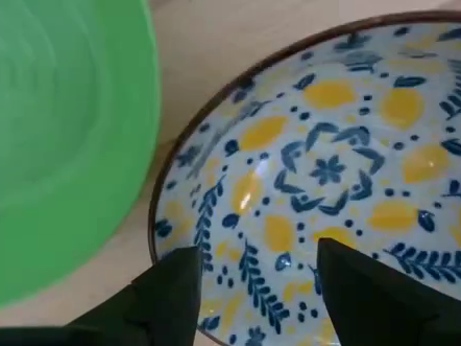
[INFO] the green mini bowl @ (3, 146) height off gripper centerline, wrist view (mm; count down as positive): -29
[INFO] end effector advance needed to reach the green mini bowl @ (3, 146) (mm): 23
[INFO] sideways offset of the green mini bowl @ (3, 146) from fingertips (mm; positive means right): -91
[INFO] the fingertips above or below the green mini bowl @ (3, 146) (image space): below
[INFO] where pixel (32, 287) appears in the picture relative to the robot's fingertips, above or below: below
